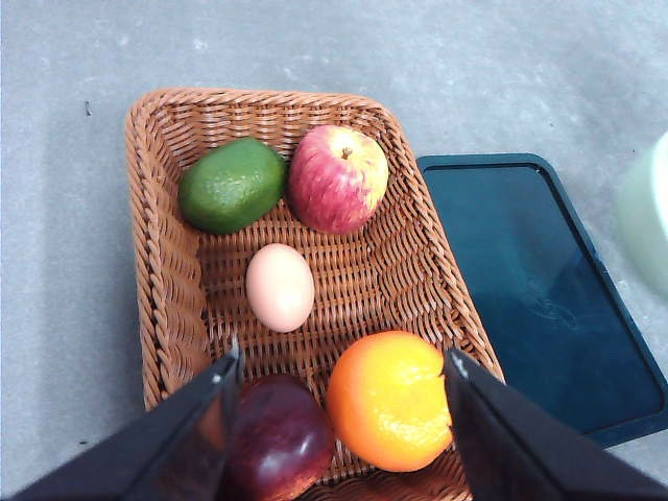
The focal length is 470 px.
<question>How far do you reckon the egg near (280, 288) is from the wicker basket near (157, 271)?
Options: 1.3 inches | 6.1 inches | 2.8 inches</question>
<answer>2.8 inches</answer>
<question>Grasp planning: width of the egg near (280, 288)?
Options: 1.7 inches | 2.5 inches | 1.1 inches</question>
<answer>1.7 inches</answer>
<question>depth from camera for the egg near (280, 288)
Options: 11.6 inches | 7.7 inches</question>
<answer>11.6 inches</answer>
